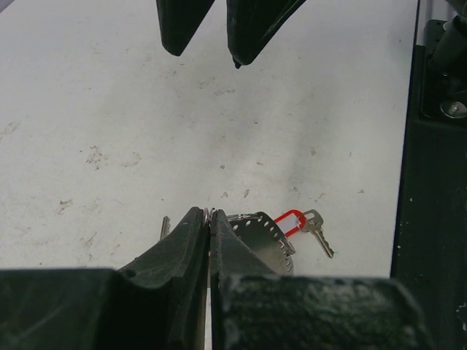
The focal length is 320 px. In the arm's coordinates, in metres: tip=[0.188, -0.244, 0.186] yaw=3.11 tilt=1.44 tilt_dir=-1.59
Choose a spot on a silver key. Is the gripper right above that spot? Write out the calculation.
Silver key: pixel (314, 222)
Spot straight below the gripper: (225, 294)
Gap right in the picture ≈ 0.093 m
Gap up in the picture ≈ 0.071 m
Picture right, in the arm's axes = (cos(yaw), sin(yaw)) = (cos(3.11), sin(3.11)) = (-1.000, 0.032)
Picture up, in the arm's axes = (-sin(yaw), cos(yaw)) = (-0.032, -1.000)
Move = gap right * picture right + gap up * picture up = 0.093 * (-1.000, 0.032) + 0.071 * (-0.032, -1.000) = (-0.095, -0.068) m
Goal = tip + move = (0.188, -0.244) + (-0.095, -0.068) = (0.093, -0.312) m
Length of the move = sqrt((-0.095)^2 + (-0.068)^2) = 0.117 m
Lined up (within 0.02 m)? 0.117 >= 0.02, so no
